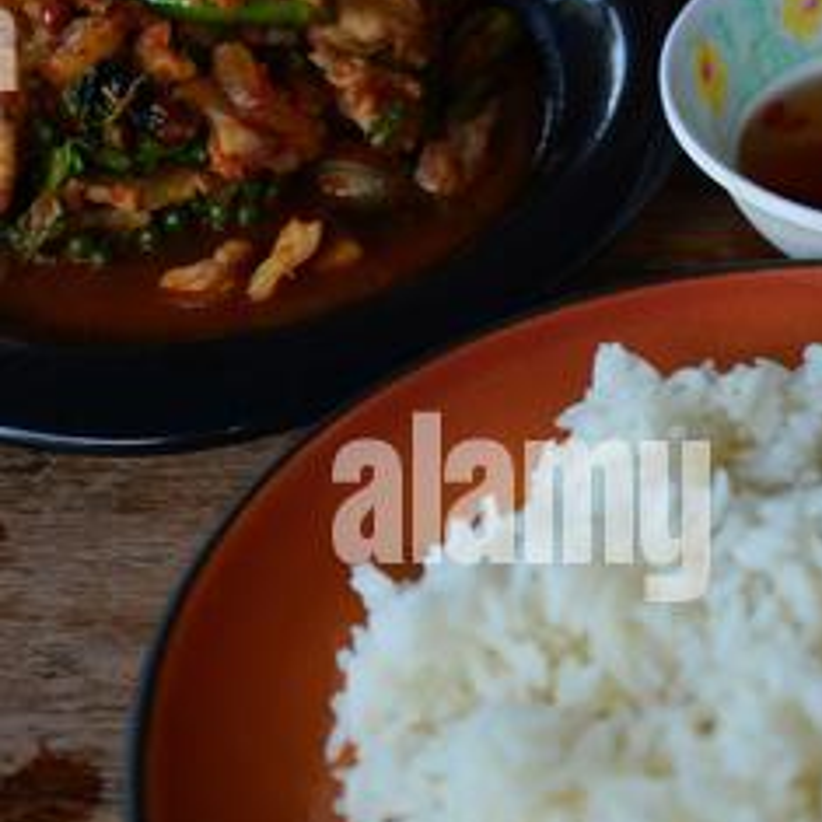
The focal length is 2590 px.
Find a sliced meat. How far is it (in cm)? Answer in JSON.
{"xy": [253, 117], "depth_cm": 76.4}
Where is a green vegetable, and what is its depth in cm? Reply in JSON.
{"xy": [232, 15], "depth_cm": 77.2}
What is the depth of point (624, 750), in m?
0.58
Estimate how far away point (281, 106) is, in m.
0.77
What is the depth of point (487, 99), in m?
0.81
